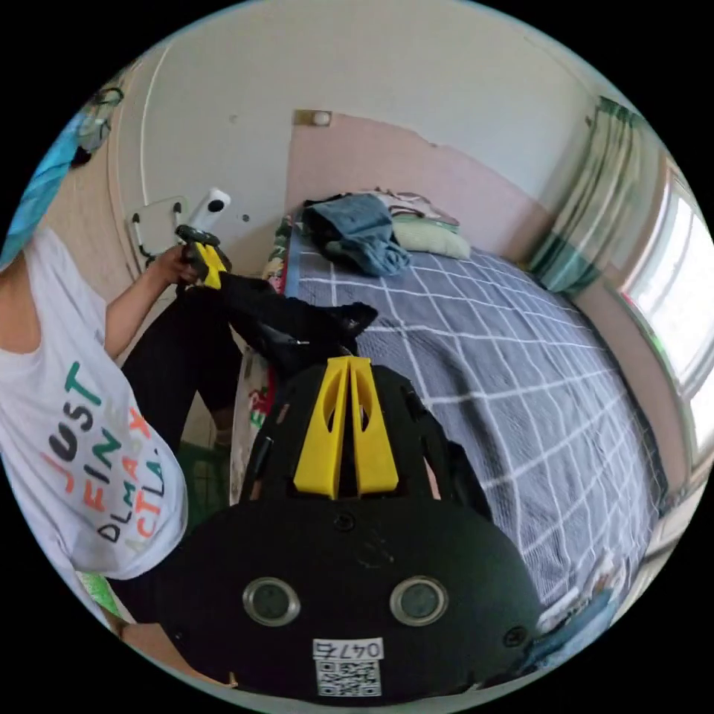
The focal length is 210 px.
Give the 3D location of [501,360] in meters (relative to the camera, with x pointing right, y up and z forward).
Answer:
(0.428, -0.002, 0.540)

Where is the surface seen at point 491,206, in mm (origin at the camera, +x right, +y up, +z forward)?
(912, 1048, 1021)

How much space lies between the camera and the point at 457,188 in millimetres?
940

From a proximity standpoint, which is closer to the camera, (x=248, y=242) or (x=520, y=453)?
(x=520, y=453)

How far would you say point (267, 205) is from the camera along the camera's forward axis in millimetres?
912

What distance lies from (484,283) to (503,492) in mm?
887

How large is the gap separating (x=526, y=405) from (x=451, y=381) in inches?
10.28

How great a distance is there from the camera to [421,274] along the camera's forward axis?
741 mm

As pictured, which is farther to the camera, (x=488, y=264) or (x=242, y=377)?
(x=488, y=264)

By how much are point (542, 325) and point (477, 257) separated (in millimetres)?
596

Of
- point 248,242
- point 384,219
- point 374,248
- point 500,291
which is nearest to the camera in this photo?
point 374,248

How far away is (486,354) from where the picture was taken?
0.538 meters

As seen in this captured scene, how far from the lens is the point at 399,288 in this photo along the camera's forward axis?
0.643 meters

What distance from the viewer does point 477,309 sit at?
676 millimetres

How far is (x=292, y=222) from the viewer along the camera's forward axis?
2.687 feet

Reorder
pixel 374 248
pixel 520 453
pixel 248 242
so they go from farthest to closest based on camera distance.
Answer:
pixel 248 242
pixel 374 248
pixel 520 453

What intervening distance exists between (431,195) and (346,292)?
3.328 feet

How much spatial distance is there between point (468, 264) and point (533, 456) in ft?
3.170

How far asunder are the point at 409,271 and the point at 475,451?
644 mm

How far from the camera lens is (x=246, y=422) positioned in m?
0.329

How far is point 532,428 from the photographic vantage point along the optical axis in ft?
1.373

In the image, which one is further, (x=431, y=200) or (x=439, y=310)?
(x=431, y=200)

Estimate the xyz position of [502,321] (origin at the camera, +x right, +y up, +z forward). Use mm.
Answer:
(543, 143, 673)
